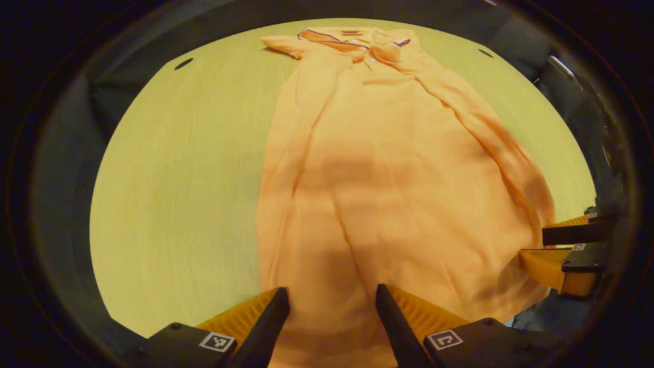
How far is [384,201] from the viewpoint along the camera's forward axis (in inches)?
5.96

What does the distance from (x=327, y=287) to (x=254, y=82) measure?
29.0 centimetres

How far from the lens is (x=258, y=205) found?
155 millimetres

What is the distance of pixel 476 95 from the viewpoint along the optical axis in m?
0.203

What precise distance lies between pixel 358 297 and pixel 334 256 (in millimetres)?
40

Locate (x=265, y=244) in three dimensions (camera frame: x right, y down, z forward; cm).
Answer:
(-4.7, 5.1, 14.1)

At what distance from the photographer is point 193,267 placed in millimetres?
132

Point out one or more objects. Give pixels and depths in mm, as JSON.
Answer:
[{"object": "orange shirt", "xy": [371, 179], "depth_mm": 159}, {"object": "pale wooden counter", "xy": [182, 179], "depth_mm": 170}]

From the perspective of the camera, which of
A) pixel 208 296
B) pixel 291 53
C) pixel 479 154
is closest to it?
pixel 208 296

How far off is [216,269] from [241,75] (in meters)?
0.304

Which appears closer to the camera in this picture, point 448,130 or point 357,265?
point 357,265

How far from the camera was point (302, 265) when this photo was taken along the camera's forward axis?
0.439 ft

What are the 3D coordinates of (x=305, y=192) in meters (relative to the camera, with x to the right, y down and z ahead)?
(-0.017, 0.007, 0.157)

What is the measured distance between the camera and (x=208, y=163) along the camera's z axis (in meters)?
0.177

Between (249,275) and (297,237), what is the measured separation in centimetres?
5.2

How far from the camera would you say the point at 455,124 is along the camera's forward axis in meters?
0.188

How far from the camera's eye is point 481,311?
10.4 cm

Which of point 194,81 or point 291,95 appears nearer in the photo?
point 291,95
